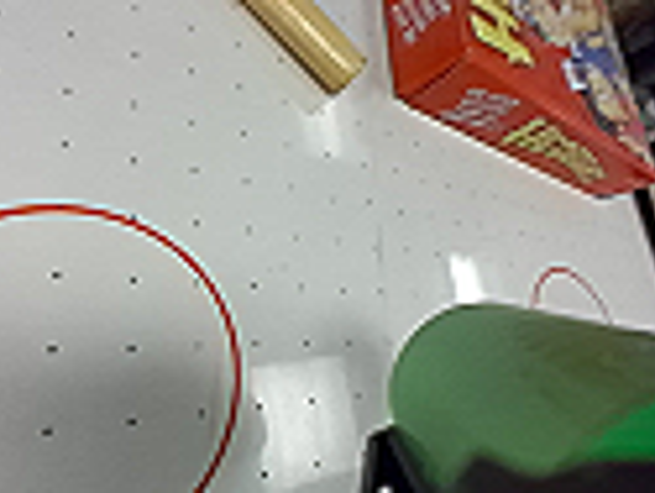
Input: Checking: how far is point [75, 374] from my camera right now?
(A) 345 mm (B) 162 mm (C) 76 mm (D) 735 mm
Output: B
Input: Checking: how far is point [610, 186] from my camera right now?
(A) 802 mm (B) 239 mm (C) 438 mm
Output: C
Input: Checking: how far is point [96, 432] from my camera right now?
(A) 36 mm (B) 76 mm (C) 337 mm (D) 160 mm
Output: D
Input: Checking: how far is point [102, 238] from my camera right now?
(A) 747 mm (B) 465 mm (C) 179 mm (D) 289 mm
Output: C
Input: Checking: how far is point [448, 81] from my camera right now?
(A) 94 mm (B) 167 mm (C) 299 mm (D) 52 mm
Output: C
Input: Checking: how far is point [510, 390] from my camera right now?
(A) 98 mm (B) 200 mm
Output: A
